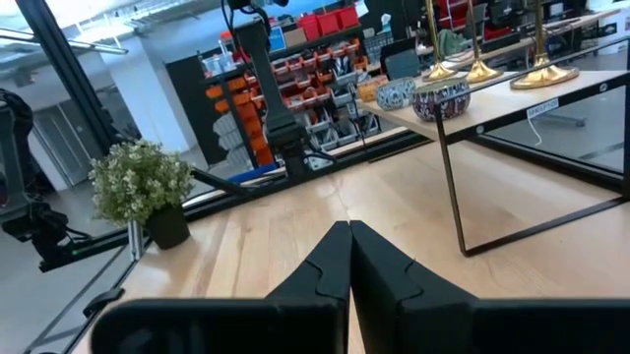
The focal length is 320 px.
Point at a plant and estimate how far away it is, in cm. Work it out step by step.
Position in the image: (141, 177)
Opposite edges: (136, 143), (146, 220)
Span in pixels = √((146 − 136)² + (220 − 143)²) = 78 px
Physical span ≈ 14.2 cm
Distance = focal length × physical span / span in pixels = 320 × 14.2 / 78 = 58.3 cm
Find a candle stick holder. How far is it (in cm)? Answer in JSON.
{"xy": [552, 75], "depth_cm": 35.5}
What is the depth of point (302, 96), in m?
2.382
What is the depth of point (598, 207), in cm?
36.3
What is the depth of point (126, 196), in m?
0.546
